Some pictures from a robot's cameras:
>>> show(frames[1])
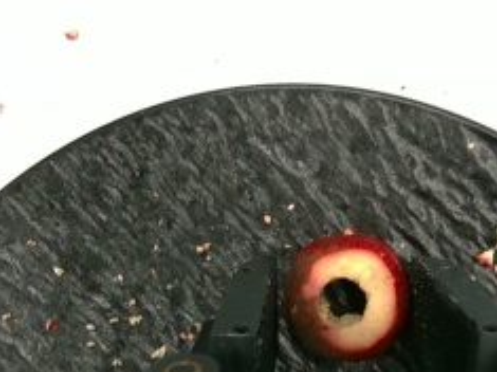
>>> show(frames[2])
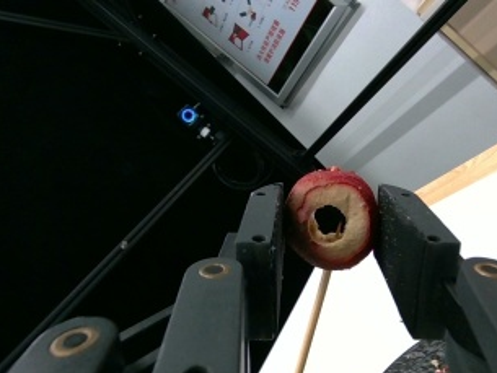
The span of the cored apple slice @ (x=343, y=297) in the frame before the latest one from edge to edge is 0.9 inches.
